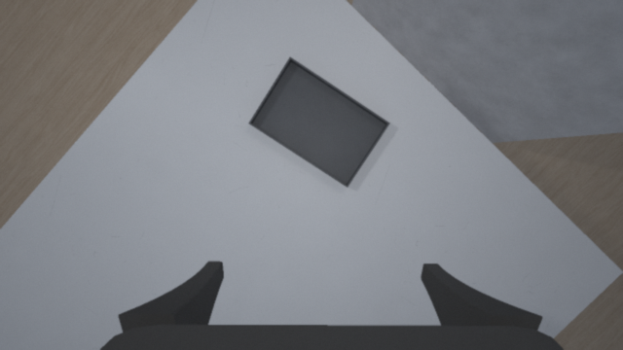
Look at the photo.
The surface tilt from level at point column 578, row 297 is 0 deg.
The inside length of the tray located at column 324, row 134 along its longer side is 17 cm.
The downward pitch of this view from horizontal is 86 deg.
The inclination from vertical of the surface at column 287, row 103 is 90 deg.
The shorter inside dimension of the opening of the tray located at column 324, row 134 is 11 cm.
